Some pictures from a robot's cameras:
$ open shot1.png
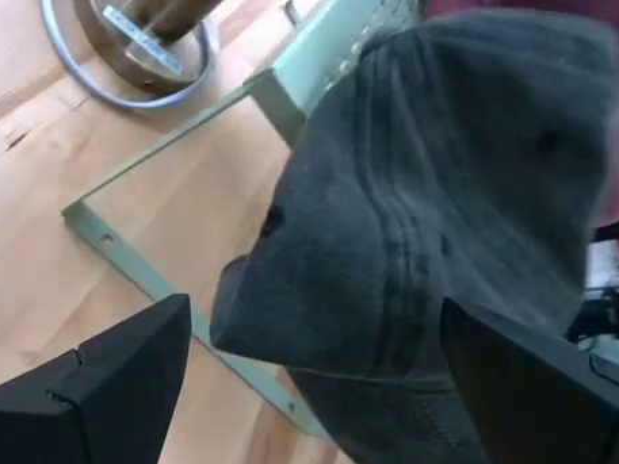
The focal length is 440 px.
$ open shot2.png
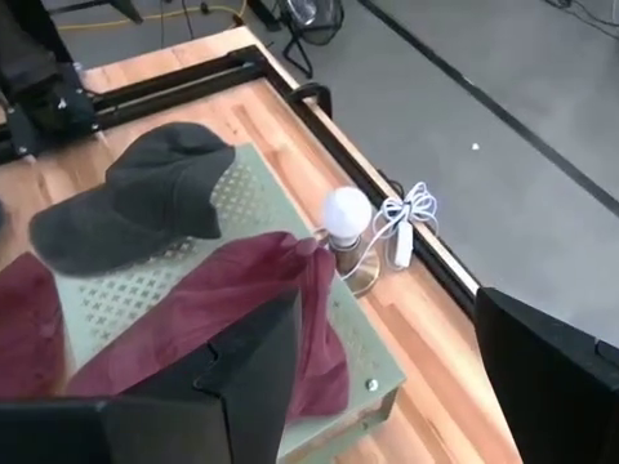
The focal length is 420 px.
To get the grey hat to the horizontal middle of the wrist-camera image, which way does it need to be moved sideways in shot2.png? right
